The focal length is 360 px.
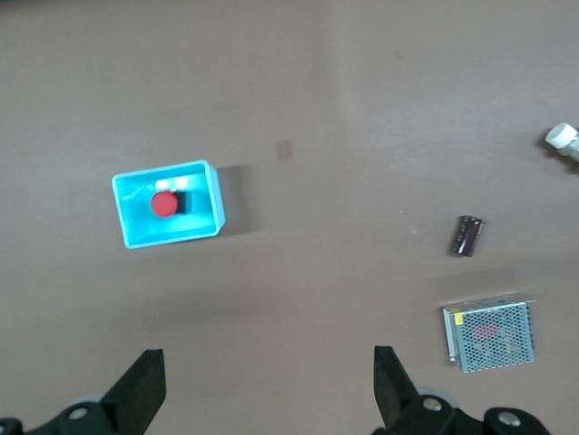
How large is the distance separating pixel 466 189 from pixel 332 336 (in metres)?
0.32

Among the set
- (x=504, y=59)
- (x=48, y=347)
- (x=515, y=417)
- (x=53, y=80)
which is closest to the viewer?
(x=515, y=417)

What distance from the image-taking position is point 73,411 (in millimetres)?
103

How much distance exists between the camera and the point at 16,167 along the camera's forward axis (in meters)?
0.60

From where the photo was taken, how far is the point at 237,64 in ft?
1.83

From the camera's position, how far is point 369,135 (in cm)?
55.6

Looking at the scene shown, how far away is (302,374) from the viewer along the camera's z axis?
23.60 inches

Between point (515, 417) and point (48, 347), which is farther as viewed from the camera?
point (48, 347)

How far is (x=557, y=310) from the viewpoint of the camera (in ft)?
1.84

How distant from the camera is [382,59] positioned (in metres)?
0.54

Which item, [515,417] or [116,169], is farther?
[116,169]

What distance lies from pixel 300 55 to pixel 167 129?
241 mm

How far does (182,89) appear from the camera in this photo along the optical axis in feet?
1.86

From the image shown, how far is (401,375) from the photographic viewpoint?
0.12 metres

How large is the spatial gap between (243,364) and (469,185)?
475 mm

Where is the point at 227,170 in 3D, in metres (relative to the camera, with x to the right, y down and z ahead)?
(-0.100, -0.075, 0.576)

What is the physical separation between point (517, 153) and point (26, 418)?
95.4 centimetres

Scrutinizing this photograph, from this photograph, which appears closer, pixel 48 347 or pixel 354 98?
pixel 354 98

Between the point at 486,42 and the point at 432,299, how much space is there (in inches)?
16.02

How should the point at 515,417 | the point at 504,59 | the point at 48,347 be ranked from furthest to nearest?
the point at 48,347 > the point at 504,59 > the point at 515,417

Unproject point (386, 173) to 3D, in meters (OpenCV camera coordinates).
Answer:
(0.154, -0.069, 0.560)

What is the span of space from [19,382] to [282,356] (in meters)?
0.47

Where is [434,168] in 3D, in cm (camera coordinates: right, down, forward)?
(22.8, -7.6, 55.5)
